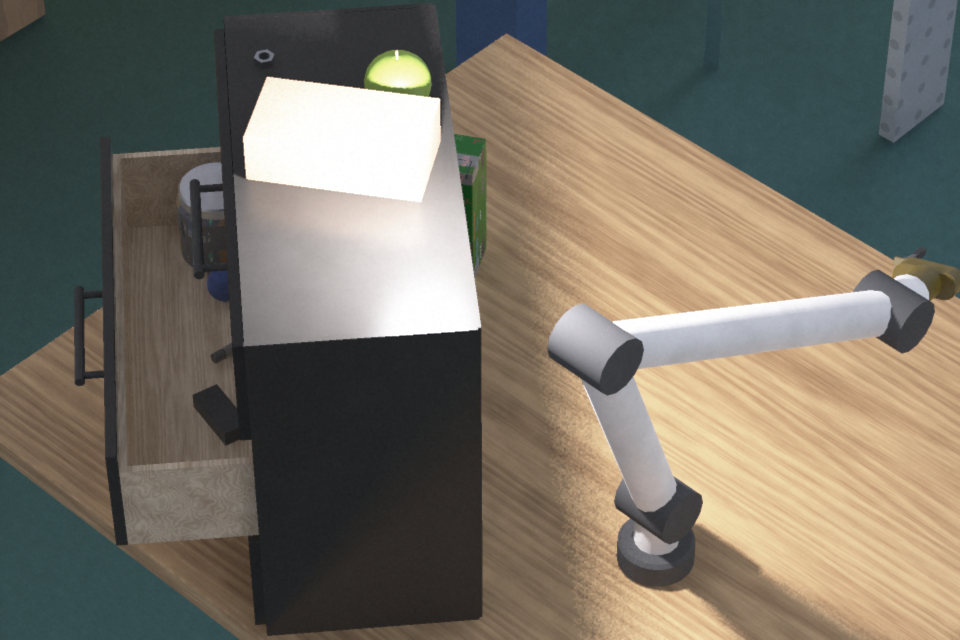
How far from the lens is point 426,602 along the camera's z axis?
3243 mm

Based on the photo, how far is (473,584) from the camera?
3.230 meters

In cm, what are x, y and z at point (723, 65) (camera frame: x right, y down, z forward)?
(42.0, -43.9, 533.9)

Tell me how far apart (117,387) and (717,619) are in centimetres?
67.8

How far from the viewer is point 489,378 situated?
11.575ft

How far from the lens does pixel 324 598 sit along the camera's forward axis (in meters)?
3.223

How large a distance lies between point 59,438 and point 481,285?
53.3cm

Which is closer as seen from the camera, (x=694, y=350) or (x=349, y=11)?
(x=694, y=350)

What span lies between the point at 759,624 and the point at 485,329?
53.2 centimetres

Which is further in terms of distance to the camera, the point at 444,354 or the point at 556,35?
the point at 556,35

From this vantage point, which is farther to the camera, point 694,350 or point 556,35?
point 556,35

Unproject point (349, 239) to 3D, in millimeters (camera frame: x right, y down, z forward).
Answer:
(-129, -80, 3065)

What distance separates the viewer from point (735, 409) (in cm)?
349.1

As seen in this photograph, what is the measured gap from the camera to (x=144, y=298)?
3.408 metres

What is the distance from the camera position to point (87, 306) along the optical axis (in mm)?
4914

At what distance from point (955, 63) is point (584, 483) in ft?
7.044

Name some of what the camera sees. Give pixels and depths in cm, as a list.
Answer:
- nut (264, 59): 326.6 cm

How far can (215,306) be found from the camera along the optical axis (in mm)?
3399
